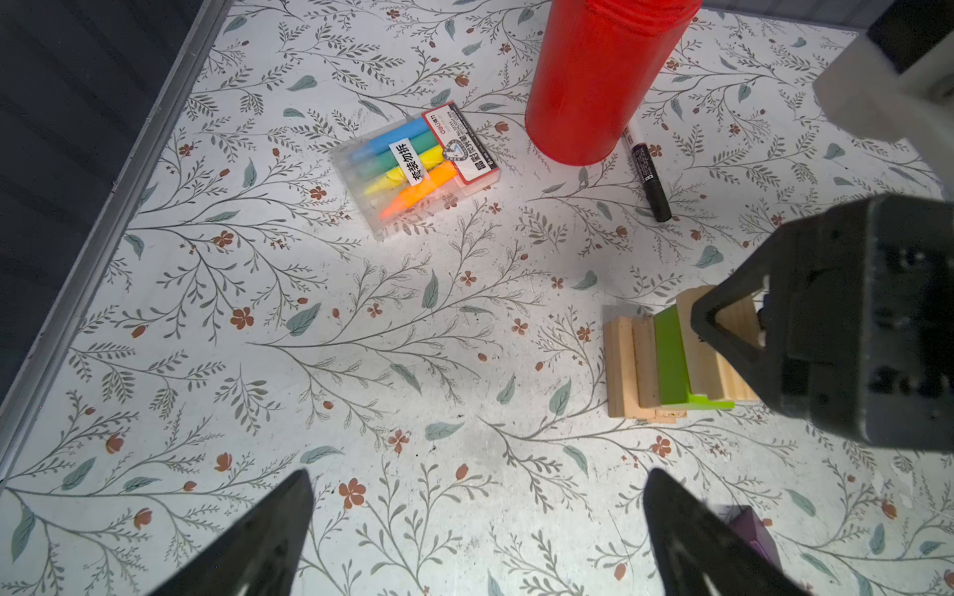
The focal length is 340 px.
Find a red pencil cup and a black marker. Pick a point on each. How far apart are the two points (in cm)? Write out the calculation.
Red pencil cup: at (607, 40), depth ≈ 24.9 cm
Black marker: at (647, 175), depth ≈ 34.6 cm
Gap in the image plane ≈ 9.9 cm
Depth gap = 34.6 − 24.9 = 9.7 cm
Straight-line distance = √(gap in the image plane² + depth gap²) = √(9.9² + 9.7²) = 13.9 cm
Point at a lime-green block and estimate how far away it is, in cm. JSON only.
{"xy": [677, 398], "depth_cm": 21.2}
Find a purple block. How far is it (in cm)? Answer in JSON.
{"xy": [747, 524], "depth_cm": 25.2}
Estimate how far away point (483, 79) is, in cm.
38.9
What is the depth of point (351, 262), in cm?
30.8
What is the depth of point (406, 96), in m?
0.37
